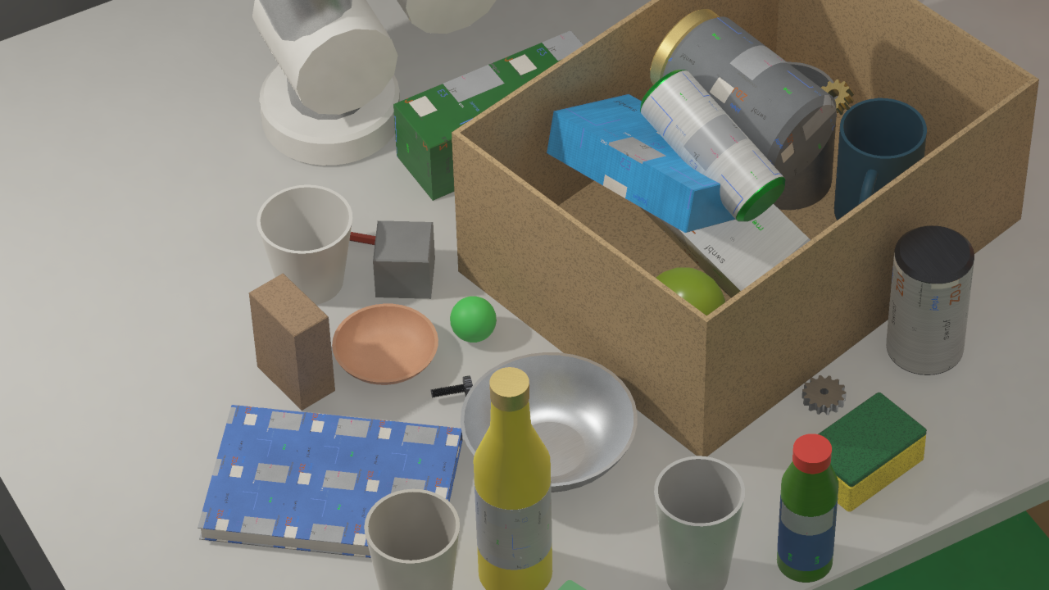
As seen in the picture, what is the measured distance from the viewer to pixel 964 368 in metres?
2.855

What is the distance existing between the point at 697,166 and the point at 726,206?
41mm

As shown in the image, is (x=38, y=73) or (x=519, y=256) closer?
(x=519, y=256)

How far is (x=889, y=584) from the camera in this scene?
3755mm

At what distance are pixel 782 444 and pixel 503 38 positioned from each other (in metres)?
0.553

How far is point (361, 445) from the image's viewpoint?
9.148ft

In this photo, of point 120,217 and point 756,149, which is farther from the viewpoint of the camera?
point 120,217

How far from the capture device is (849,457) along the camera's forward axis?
274.0cm

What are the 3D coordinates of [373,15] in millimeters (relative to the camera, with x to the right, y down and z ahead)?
(-134, -247, 2976)

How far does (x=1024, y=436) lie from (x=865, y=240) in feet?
0.695

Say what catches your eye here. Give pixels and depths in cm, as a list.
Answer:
- can [712, 144]: 278.9 cm
- mug [875, 149]: 297.2 cm

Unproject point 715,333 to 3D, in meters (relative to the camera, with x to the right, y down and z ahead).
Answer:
(0.152, 0.031, 2.687)

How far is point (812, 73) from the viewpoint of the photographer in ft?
9.706

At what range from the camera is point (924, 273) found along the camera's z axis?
9.069 ft

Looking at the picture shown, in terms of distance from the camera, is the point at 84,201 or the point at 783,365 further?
the point at 84,201

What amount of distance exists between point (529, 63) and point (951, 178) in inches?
16.42

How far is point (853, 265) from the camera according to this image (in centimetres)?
279.3

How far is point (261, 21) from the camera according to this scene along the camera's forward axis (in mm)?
3002
